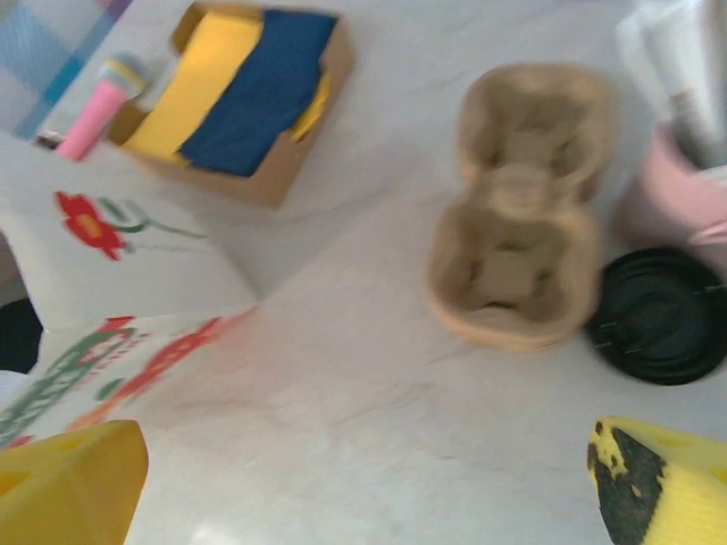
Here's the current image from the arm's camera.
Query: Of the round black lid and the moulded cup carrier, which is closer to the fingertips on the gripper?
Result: moulded cup carrier
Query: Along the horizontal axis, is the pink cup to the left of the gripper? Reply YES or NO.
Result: NO
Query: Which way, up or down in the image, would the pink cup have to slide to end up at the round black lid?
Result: down
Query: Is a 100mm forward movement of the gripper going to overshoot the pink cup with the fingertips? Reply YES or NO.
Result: NO
